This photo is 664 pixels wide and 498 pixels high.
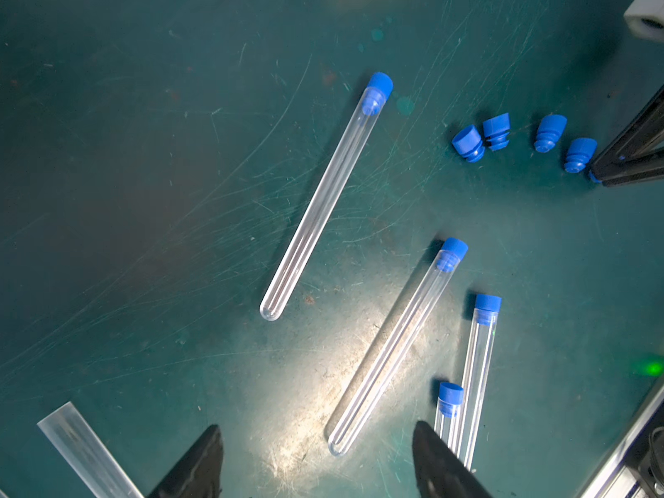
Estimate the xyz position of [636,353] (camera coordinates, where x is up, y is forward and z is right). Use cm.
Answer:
(-8.7, 25.7, 26.9)

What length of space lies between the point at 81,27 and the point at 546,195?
1.054 ft

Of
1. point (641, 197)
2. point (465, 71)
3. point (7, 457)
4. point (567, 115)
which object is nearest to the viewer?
point (7, 457)

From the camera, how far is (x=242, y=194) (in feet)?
0.556

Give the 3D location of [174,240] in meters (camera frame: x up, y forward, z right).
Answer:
(0.004, 0.160, -0.093)

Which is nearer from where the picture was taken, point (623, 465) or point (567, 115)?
point (567, 115)

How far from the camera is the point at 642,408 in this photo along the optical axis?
26.1 cm

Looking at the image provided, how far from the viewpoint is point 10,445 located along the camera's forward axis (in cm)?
14.1

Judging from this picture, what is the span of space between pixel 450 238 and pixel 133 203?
20.5 centimetres

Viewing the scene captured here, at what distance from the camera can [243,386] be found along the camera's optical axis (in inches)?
6.77

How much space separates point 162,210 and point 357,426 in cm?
18.3

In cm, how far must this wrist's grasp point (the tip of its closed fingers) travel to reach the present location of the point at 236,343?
9.5

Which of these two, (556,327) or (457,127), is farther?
(556,327)

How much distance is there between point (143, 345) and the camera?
6.17 inches

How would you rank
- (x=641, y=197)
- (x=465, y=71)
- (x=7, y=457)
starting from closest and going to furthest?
(x=7, y=457)
(x=465, y=71)
(x=641, y=197)

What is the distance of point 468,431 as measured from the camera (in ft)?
0.704

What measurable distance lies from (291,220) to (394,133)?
0.090 meters

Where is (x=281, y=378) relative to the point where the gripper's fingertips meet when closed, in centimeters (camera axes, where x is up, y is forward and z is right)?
(-2.6, 8.5, -2.9)

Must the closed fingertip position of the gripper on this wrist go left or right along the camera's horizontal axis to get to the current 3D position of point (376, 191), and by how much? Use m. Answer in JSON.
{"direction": "right", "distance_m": 0.034}

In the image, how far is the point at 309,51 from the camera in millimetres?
178

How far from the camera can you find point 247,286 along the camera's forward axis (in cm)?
17.1

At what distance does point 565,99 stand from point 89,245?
34.3 cm

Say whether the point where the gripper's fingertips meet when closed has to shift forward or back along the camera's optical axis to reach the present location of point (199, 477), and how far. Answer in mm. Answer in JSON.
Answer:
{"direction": "back", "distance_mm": 25}

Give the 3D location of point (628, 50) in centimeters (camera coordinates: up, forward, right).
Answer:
(15.0, 24.2, 23.8)

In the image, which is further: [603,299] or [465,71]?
[603,299]

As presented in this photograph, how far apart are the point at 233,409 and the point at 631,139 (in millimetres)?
328

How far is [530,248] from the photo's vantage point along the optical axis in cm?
22.5
